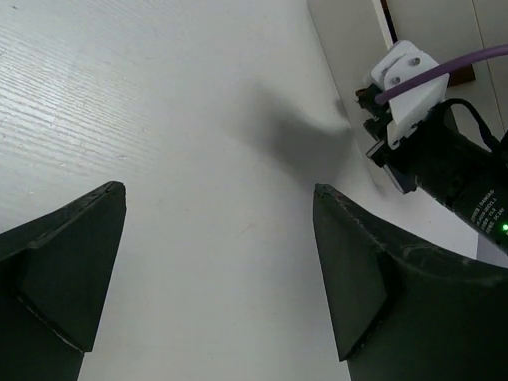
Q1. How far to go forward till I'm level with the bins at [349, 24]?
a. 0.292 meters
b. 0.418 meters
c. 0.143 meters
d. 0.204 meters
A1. a

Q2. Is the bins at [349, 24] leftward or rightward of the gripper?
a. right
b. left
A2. a

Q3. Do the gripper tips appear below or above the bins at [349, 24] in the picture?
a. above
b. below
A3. b

